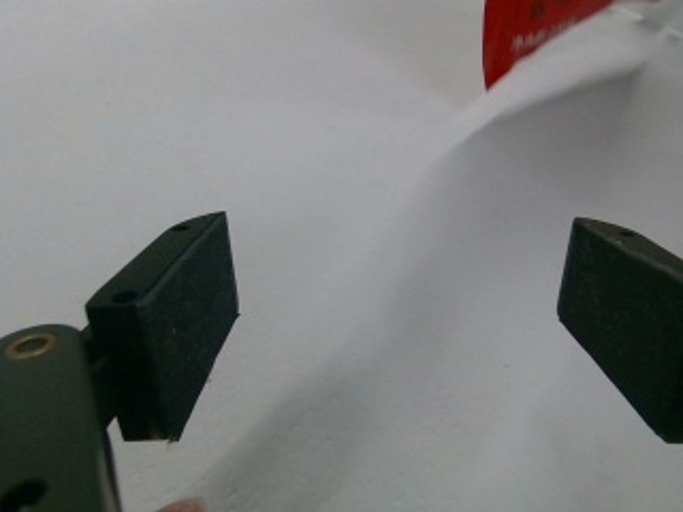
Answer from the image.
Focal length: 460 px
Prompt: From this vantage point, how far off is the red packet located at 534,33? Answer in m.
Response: 0.214m

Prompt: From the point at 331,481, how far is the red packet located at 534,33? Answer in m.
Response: 0.211m

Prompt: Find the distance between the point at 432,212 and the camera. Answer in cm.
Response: 19.3cm

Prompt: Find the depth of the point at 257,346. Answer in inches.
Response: 5.9in

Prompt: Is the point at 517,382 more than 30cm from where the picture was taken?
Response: no

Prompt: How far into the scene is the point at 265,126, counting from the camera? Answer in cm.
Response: 22.3cm

